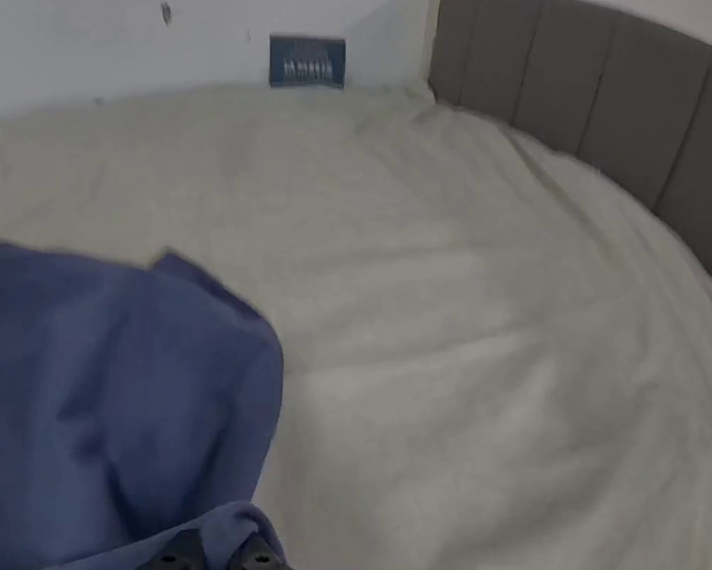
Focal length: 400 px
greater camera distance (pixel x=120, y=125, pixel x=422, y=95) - pixel x=422, y=95
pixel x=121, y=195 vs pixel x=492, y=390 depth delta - 3.5 inches
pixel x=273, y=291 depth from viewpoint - 9.3 inches
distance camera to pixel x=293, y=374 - 7.6 inches
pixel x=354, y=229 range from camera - 12.3 inches
